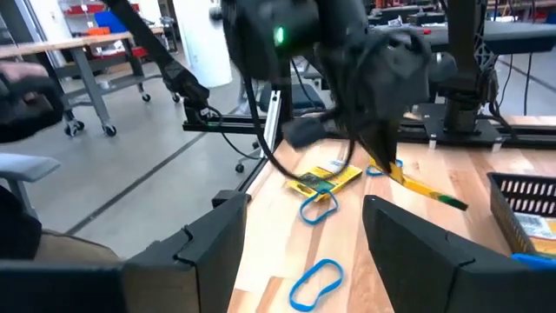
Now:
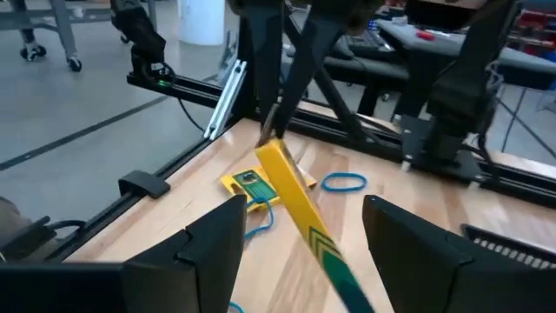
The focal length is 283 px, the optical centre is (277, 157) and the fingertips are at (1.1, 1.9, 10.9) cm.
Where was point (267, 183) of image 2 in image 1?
[323, 178]
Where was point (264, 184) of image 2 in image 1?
[322, 180]
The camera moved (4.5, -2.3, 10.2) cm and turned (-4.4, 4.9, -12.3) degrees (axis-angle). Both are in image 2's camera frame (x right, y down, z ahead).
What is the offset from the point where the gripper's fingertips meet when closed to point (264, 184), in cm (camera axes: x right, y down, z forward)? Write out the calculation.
Same point in image 1: (322, 180)
Lens distortion: small
Without the rotation = (322, 180) rotated by (4.4, -4.9, 12.3) degrees = (294, 165)
Disparity in x = 294 - 264 = 30 px
Pixels from centre = 294 - 277 = 17 px
Depth = (focal length * move right - pixels from centre * move ahead) / disparity = (283 * 4.5 - 17 * 10.2) / 30 = (1273.5 - 173.4) / 30 = 1100.1 / 30 = 36.7 cm
Right of the camera = (x - centre x) * depth / focal length = (264 - 277) * 36.7 / 283 = -1.7 cm
Down from the camera = (y - centre y) * depth / focal length = (184 - 157) * 36.7 / 283 = 3.5 cm
From the fingertips = (right, down, depth) - fingertips = (-1.7, 3.5, 36.7) - (1.1, 1.9, 10.9) = (-2.8, 1.6, 25.8) cm
If I closed now, would that point be between the fingertips? no
